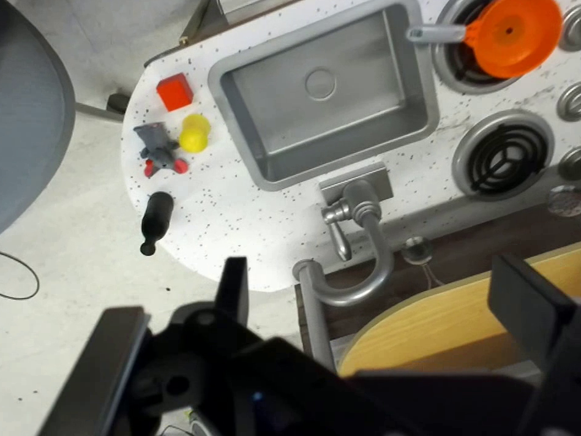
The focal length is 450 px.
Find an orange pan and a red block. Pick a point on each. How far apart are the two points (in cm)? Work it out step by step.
Orange pan: at (521, 37), depth ~ 48.3 cm
Red block: at (175, 92), depth ~ 49.1 cm
Difference in the image plane ~ 37.9 cm
Depth difference = 49.1 - 48.3 = 0.8 cm
Distance = sqrt(difference in the image plane**2 + depth difference**2) = sqrt(37.9**2 + 0.8**2) = 37.9 cm
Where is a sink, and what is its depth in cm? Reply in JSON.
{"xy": [326, 92], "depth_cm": 60.2}
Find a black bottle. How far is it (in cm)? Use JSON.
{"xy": [157, 221], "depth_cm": 54.0}
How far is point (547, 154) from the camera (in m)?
0.587
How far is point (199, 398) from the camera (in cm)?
11.5
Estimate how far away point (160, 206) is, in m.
0.561
